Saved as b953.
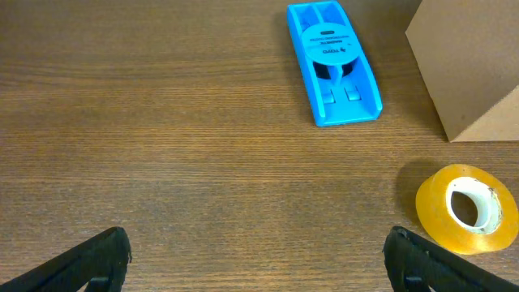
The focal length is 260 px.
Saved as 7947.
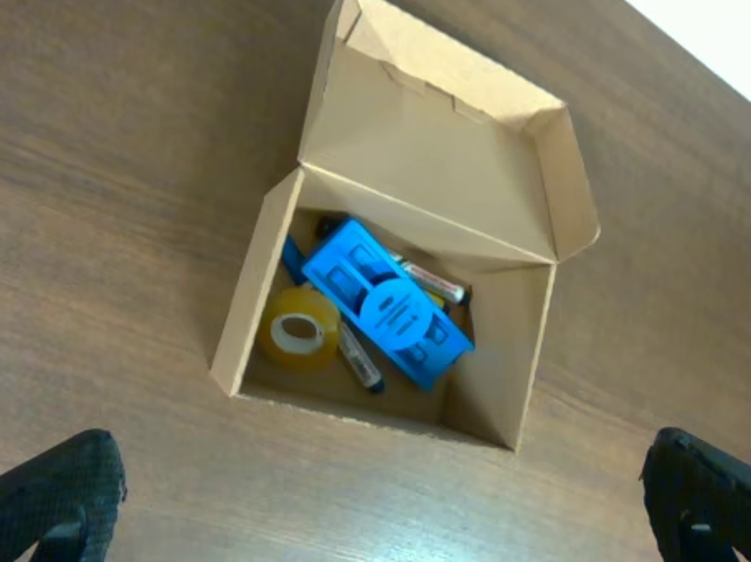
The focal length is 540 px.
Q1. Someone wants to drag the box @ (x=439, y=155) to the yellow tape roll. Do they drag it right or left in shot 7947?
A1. left

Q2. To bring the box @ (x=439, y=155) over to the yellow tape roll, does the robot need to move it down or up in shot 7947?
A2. down

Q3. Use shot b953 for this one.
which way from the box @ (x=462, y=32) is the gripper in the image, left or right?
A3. left

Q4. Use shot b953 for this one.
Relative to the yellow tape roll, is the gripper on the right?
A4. no

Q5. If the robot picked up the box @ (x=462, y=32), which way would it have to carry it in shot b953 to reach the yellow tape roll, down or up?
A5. down

